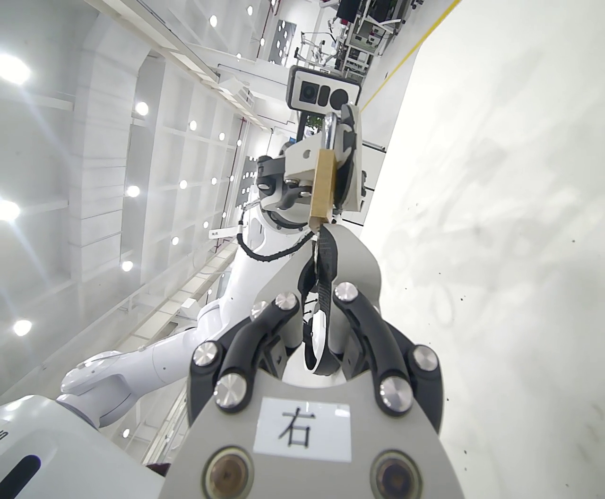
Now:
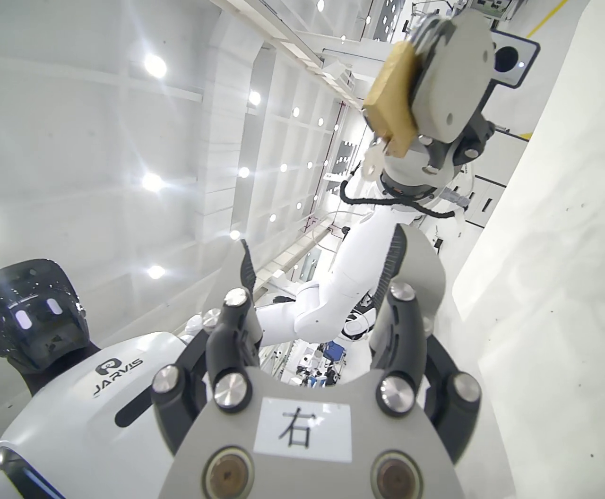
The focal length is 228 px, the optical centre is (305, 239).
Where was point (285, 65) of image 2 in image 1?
[177, 77]
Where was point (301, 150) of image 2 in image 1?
[201, 165]
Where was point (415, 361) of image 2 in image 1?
on the gripper
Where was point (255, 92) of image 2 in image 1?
[142, 102]
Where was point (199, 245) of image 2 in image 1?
[78, 285]
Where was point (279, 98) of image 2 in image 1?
[171, 111]
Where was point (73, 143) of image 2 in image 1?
out of view
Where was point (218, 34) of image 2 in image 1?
[94, 37]
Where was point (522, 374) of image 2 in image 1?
hidden
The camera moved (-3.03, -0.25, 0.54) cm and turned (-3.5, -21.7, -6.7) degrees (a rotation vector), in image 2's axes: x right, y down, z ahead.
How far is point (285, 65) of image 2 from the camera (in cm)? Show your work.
Same point in image 1: (177, 77)
Lens distortion: too large to triangulate
Depth by eye ~ 418.7 cm
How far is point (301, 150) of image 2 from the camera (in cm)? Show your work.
Same point in image 1: (201, 165)
Lens distortion: small
With the camera's turn undone = (201, 165) rotated by (3.5, 21.7, 6.7) degrees = (302, 150)
Disparity in x = 302 - 301 = 1 px, too small to triangulate
Depth by eye ~ 567.6 cm
